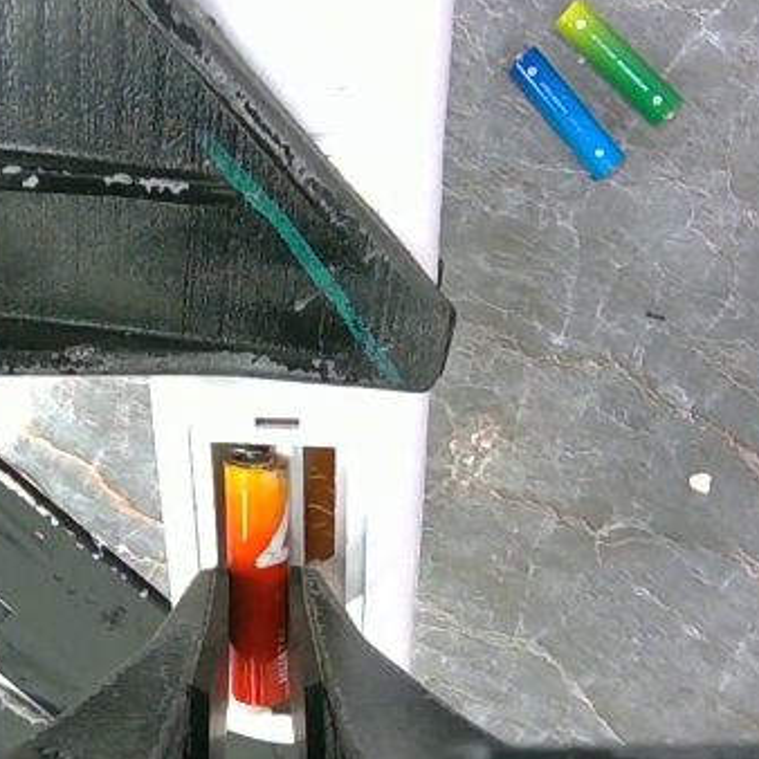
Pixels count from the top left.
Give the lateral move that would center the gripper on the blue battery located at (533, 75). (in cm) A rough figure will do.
right: 8
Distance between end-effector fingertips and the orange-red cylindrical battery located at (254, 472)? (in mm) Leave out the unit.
24
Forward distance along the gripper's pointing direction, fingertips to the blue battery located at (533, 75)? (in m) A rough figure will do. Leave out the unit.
0.17
